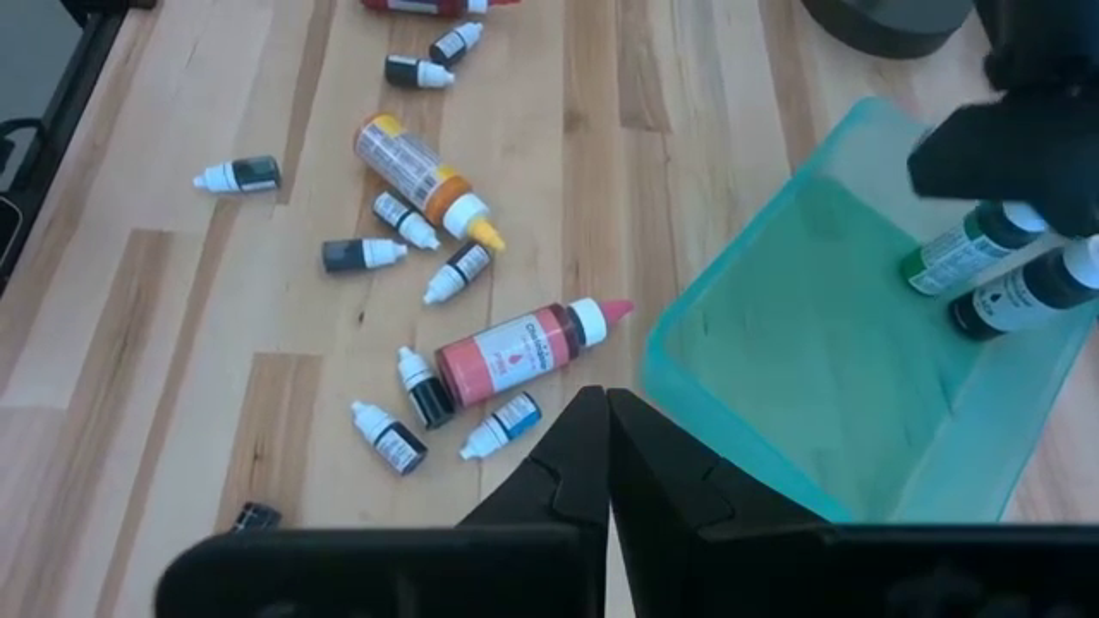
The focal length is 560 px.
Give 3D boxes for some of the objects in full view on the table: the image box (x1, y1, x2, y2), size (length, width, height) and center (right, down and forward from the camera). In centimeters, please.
- small dropper bottle: [352, 402, 428, 476], [4.8, 1.8, 2.0], [-8.8, 6.9, 30.1] cm
- small dropper bottle: [398, 347, 455, 431], [4.9, 1.9, 1.8], [-7.1, 4.4, 31.5] cm
- small dropper bottle: [321, 239, 407, 275], [4.7, 1.7, 1.9], [-11.1, -3.0, 34.1] cm
- small dropper bottle: [424, 242, 491, 306], [4.6, 1.8, 1.9], [-5.8, -1.9, 34.3] cm
- orange bottle: [354, 113, 505, 251], [11.3, 3.0, 3.6], [-7.5, -7.2, 35.4] cm
- small dropper bottle: [192, 156, 282, 194], [5.1, 1.8, 1.7], [-19.6, -8.1, 35.1] cm
- small dropper bottle: [373, 192, 441, 251], [4.8, 1.5, 1.7], [-9.0, -5.2, 35.4] cm
- small dropper bottle: [385, 55, 455, 89], [4.6, 1.4, 1.8], [-9.2, -16.6, 40.1] cm

